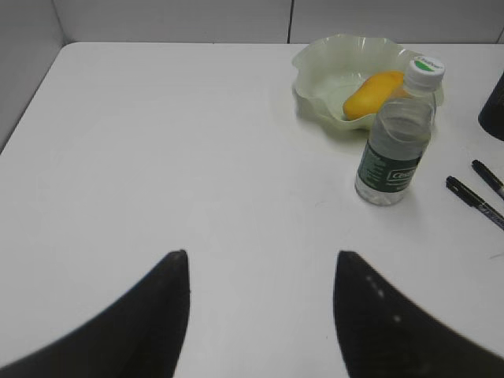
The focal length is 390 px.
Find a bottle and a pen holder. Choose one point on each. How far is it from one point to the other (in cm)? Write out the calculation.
Bottle: at (399, 135), depth ≈ 37.8 cm
Pen holder: at (491, 118), depth ≈ 53.8 cm
Offset in the image plane ≈ 19.0 cm
Depth offset = 53.8 − 37.8 = 16.0 cm
Total distance = √(offset in the image plane² + depth offset²) = √(19.0² + 16.0²) = 24.8 cm
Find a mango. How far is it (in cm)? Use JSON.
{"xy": [366, 101], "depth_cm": 51.1}
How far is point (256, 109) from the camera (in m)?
0.568
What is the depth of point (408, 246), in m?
0.414
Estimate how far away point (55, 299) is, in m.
0.362
